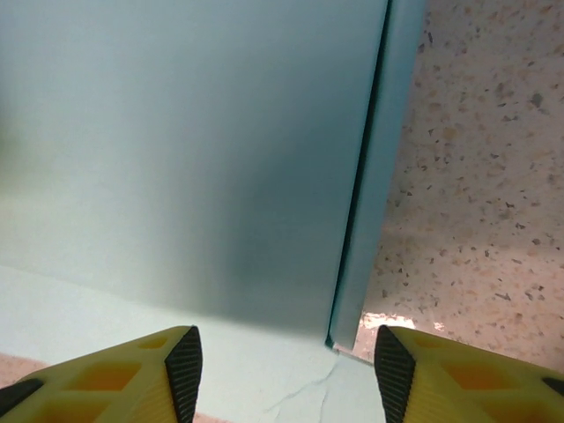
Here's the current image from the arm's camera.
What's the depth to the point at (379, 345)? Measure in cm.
It's about 9.0 cm away.

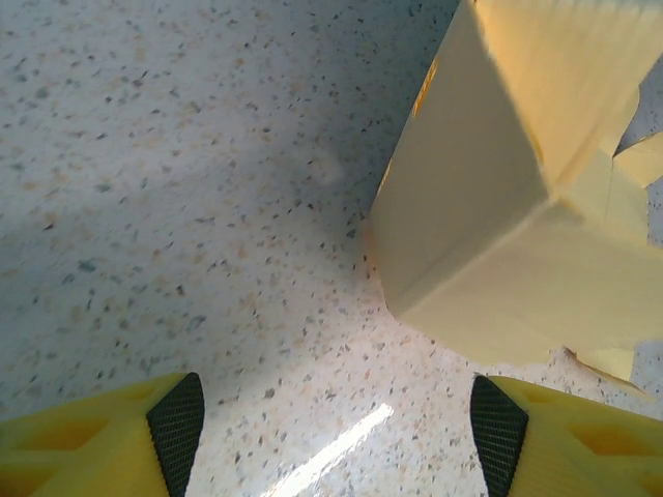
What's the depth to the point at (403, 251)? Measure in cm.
It's about 12.6 cm away.

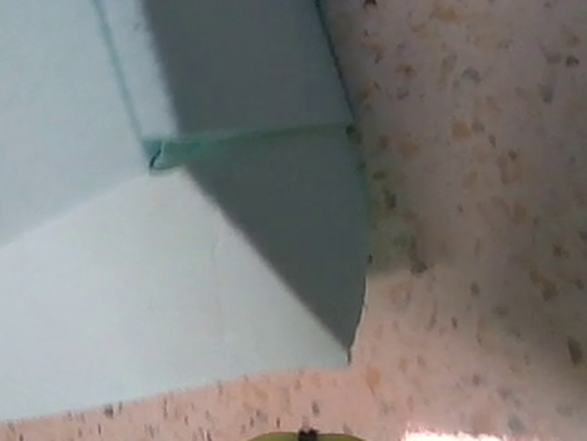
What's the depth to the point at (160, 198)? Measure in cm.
It's about 9.2 cm away.

